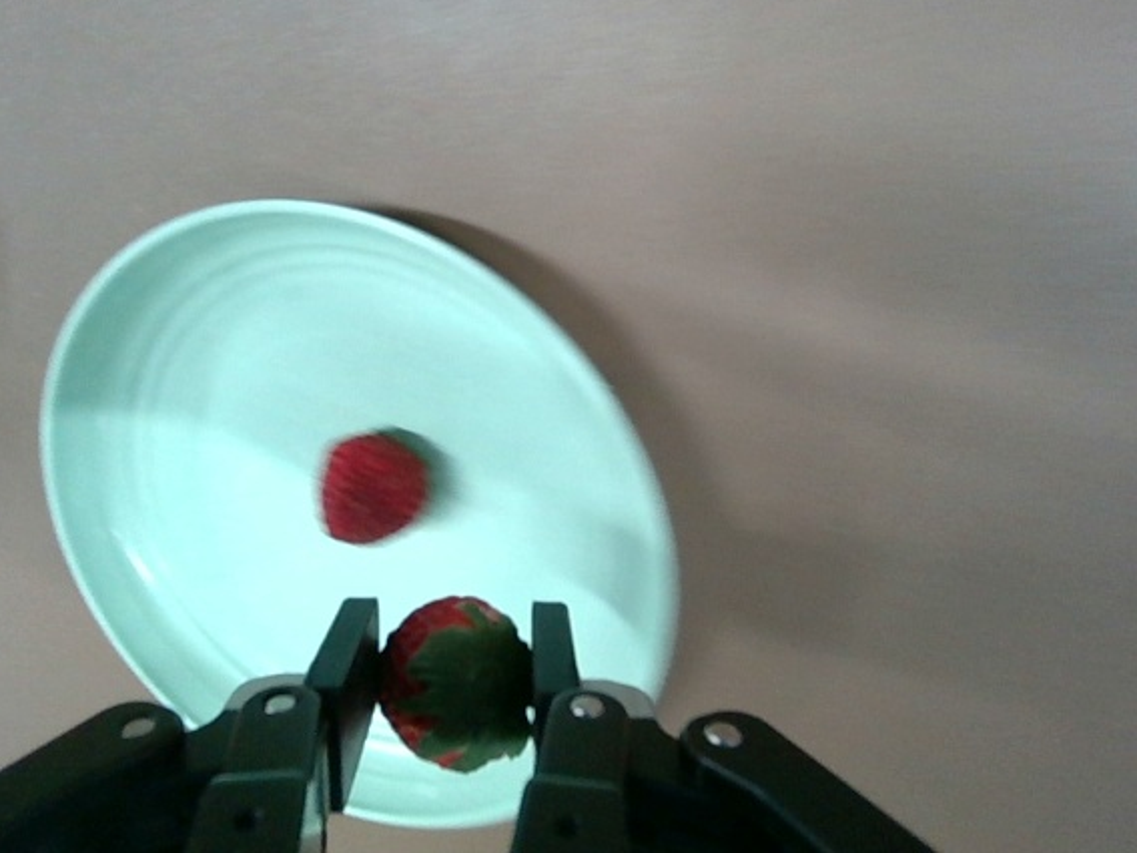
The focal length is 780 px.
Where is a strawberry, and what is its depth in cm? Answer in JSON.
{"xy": [458, 661], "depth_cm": 13.7}
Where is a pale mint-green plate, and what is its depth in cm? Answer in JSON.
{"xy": [257, 332], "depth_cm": 23.2}
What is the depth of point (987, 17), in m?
0.159
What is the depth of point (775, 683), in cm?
22.1
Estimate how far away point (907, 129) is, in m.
0.169
